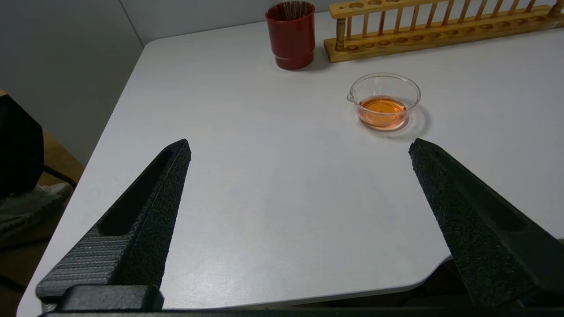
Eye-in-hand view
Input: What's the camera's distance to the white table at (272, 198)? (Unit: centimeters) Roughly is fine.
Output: approximately 33 cm
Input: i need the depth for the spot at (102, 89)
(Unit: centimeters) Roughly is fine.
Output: approximately 79 cm
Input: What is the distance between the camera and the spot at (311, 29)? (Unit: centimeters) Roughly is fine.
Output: approximately 46 cm
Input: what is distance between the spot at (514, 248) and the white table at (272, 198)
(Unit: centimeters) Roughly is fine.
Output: approximately 27 cm
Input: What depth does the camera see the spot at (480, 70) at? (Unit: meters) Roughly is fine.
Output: approximately 0.42 m
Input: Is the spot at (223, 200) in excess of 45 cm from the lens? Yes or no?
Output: no
